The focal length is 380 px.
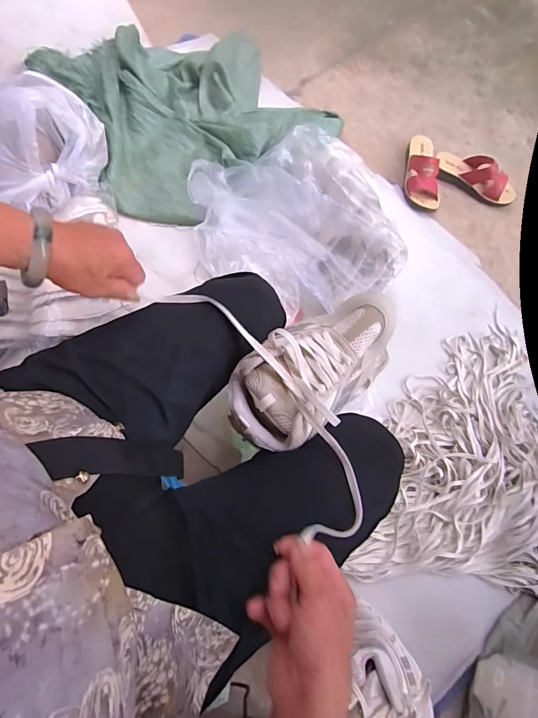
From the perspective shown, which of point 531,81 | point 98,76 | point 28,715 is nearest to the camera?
point 28,715

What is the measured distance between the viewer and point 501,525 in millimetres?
717

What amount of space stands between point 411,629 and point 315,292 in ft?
2.254

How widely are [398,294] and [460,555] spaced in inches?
21.86

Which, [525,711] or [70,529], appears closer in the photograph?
[70,529]

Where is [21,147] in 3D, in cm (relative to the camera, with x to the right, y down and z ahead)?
(-45.1, -38.4, 68.8)

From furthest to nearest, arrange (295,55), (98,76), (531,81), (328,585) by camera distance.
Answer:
(531,81) → (295,55) → (98,76) → (328,585)

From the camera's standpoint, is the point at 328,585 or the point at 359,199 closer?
the point at 328,585

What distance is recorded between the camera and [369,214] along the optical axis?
762 mm

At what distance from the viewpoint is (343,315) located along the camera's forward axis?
43.5 centimetres

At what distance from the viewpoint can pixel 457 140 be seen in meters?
1.081

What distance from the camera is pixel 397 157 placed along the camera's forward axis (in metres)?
1.015

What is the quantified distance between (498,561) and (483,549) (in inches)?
1.16

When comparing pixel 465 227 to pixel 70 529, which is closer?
pixel 70 529

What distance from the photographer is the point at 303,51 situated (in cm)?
109.9

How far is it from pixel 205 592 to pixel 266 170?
805 millimetres

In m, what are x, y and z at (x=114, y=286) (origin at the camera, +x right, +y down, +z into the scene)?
(-0.148, -0.070, 0.364)

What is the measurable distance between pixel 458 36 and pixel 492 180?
0.637m

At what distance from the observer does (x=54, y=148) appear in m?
0.753

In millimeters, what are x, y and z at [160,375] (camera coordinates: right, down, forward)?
(-107, 16, 370)

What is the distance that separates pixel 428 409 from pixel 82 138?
0.895 m

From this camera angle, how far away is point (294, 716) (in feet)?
0.781

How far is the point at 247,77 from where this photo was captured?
3.281 feet
